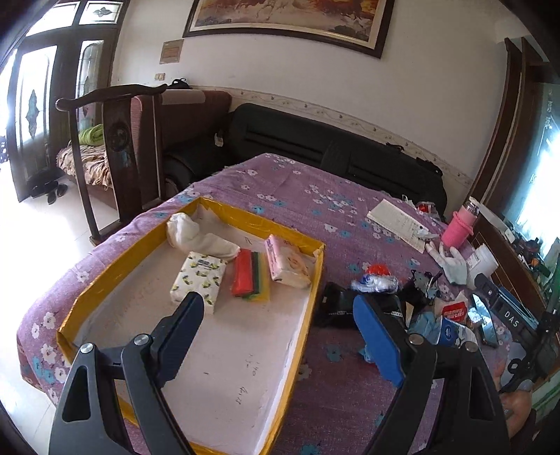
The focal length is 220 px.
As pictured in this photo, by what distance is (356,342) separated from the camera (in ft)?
0.81

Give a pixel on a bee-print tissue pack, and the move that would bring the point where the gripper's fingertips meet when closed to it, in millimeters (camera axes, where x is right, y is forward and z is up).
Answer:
[197, 280], offset (-95, 105, -18)

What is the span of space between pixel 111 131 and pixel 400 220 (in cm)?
100.7

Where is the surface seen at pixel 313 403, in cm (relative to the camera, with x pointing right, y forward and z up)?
(3.6, 17.5, -17.7)

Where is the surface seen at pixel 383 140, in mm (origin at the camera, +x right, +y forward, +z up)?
(847, 1488, 769)

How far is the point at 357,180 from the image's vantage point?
1.43 meters

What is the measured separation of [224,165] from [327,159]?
29.07 inches

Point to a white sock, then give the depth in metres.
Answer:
(199, 236), 0.295 metres

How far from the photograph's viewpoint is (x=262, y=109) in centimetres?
151.1

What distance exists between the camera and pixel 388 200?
26.51 inches

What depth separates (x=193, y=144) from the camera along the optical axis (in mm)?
1361

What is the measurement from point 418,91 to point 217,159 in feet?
5.54

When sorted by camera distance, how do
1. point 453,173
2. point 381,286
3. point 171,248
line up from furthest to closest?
point 453,173, point 171,248, point 381,286

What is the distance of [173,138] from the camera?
1.20 metres

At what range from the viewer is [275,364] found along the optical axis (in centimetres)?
20.4

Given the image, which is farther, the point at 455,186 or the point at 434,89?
the point at 455,186

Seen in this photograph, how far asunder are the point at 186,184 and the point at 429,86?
2.01m

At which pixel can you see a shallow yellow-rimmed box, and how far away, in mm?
(251, 219), 351 mm

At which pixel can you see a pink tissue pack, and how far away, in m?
(287, 263), 0.286 m

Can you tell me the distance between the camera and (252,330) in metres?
0.23

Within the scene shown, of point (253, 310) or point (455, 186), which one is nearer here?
point (253, 310)
